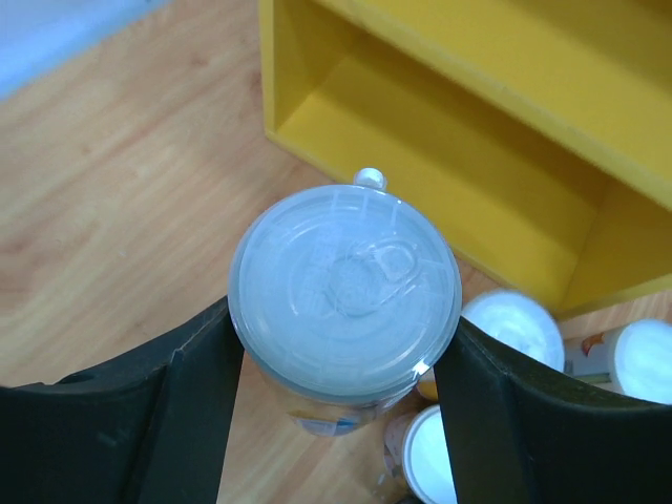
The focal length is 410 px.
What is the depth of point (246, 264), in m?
0.117
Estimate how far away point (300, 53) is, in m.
0.352
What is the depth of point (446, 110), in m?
0.446
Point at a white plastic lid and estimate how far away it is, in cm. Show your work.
Location: (347, 289)
Edges: (264, 213), (422, 372)
Apparent size = √((422 − 264)² + (372 − 213)²) = 224 px
True size ≈ 6.4 cm
Distance from the camera = focal length × true size / apparent size = 410 × 6.4 / 224 = 11.7 cm
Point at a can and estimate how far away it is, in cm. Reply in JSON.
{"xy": [626, 359], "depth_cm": 26.2}
